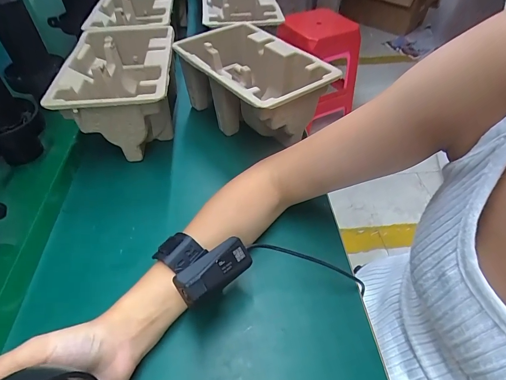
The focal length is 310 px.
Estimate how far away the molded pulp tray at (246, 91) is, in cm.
49.2
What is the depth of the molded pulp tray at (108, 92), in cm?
48.4
